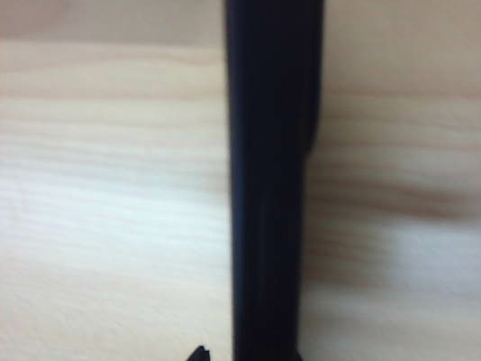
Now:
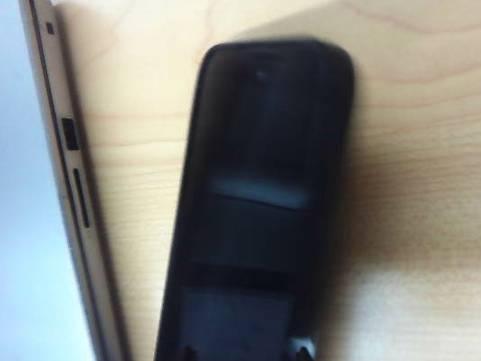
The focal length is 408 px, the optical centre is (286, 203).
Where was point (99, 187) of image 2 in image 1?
out of view
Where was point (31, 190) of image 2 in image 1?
out of view
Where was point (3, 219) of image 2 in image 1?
out of view
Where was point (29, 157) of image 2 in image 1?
out of view
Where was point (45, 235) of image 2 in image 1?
out of view
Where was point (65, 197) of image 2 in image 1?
out of view
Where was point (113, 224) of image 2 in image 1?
out of view
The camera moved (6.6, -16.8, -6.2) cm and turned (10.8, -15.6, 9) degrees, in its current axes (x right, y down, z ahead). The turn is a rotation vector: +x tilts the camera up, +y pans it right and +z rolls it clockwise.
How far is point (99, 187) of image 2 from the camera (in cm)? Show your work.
Match in image 1: out of view, so can't triangulate
Depth ≈ 18.4 cm
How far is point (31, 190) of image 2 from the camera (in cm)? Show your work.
Match in image 1: out of view, so can't triangulate
Depth ≈ 17.7 cm
